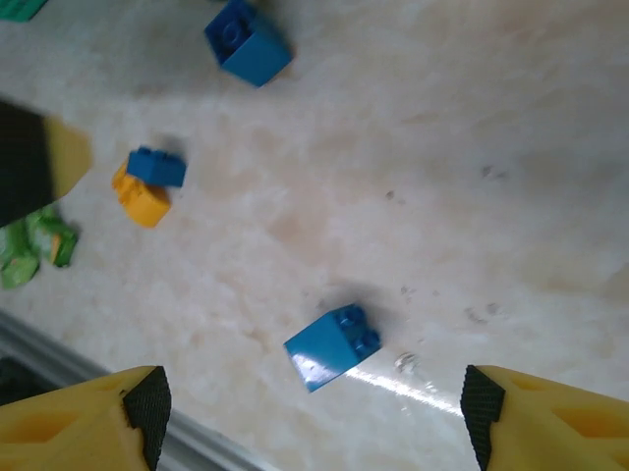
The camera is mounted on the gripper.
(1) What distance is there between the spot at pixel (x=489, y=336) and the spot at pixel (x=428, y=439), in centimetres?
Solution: 6.9 centimetres
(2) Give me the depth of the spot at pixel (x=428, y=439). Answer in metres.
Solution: 0.214 metres
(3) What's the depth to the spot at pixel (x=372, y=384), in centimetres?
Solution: 23.1 centimetres
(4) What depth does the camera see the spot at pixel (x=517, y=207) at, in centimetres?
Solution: 19.2 centimetres
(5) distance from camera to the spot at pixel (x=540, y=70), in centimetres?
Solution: 18.7 centimetres
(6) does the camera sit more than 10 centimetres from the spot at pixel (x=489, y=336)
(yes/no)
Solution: yes
